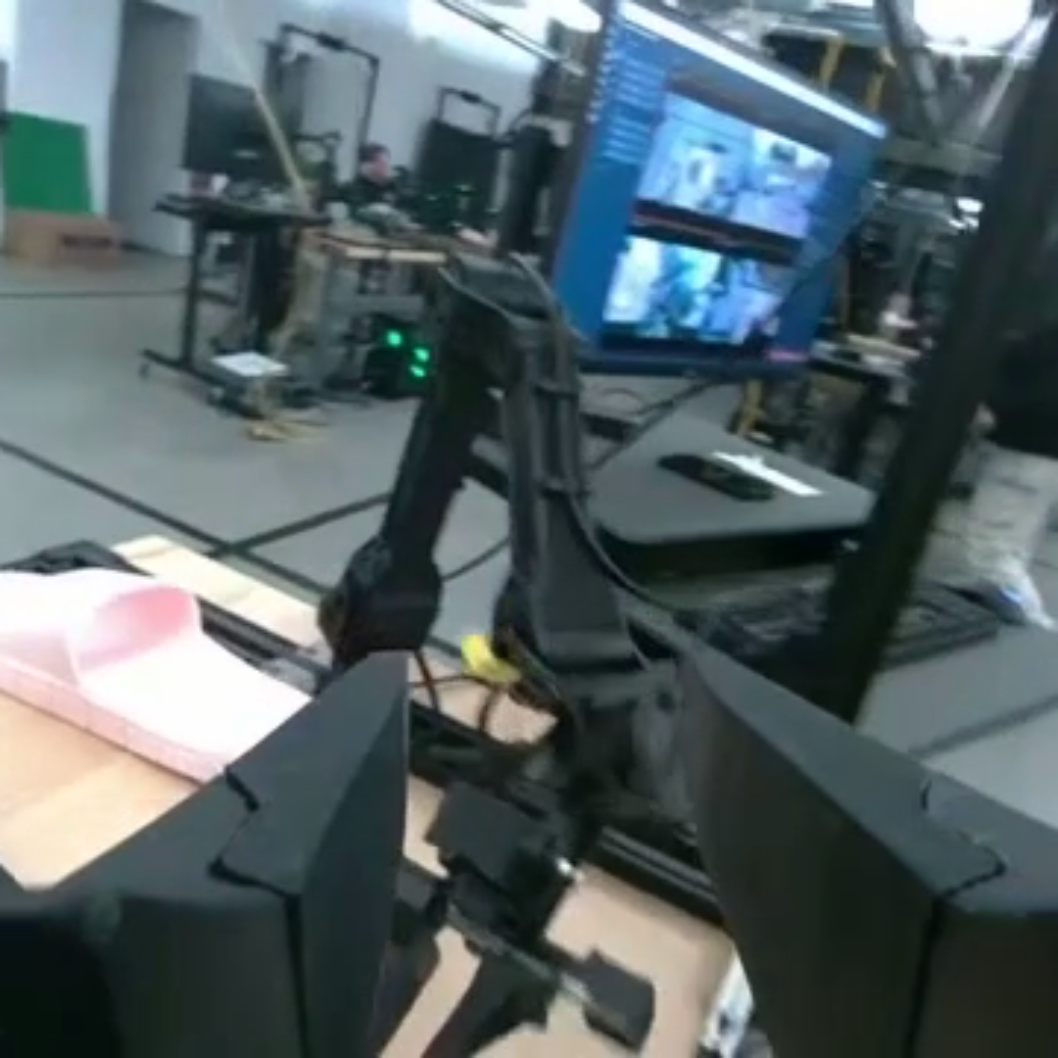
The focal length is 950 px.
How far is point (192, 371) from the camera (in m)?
4.534
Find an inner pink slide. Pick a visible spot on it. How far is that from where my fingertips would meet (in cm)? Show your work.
Where the fingertips would meet: pixel (557, 703), depth ≈ 11.0 cm
Inner pink slide: pixel (86, 642), depth ≈ 50.8 cm
Forward = object depth - fingertip depth = 50.8 - 11.0 = 39.8 cm
Right of the fingertips ≈ -21.5 cm
Down from the fingertips ≈ 3.7 cm
Straight-line distance = √(forward² + right² + down²) = √(39.8² + (-21.5)² + 3.7²) = 45.4 cm
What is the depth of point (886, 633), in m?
0.587
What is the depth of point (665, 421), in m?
1.466
